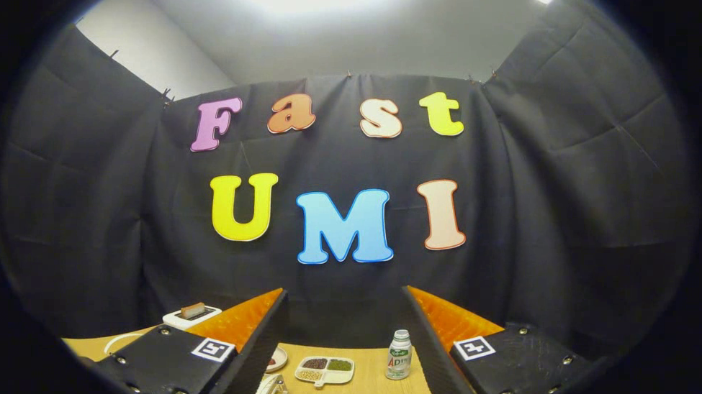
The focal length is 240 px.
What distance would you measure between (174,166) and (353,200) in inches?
33.02

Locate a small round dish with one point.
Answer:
(276, 359)

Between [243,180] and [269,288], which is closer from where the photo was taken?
[269,288]

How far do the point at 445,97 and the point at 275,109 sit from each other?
77.6cm

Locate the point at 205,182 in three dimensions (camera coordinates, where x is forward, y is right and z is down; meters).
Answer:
(0.854, -0.608, -0.073)

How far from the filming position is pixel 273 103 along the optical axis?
0.94 meters

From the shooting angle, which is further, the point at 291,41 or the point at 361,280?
the point at 291,41

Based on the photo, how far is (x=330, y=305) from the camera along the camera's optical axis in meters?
0.75

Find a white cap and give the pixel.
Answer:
[402, 333]

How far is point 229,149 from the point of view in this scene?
2.926ft

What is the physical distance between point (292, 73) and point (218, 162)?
178.5 centimetres

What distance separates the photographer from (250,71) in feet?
6.56

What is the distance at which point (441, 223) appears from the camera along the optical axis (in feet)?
2.64

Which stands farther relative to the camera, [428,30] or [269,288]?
[428,30]

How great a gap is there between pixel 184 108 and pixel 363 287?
51.16 inches

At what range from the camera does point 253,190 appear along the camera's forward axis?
2.779 feet

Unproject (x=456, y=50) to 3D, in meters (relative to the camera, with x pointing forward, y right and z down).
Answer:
(1.643, 1.003, -1.592)

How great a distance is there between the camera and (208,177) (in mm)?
860

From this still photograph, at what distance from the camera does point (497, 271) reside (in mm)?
725
